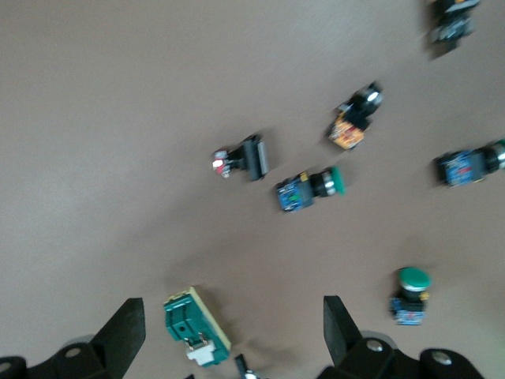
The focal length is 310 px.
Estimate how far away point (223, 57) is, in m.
0.347
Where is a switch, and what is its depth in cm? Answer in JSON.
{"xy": [196, 325], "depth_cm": 41.0}
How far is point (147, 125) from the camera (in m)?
0.373
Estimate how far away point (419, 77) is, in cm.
34.7
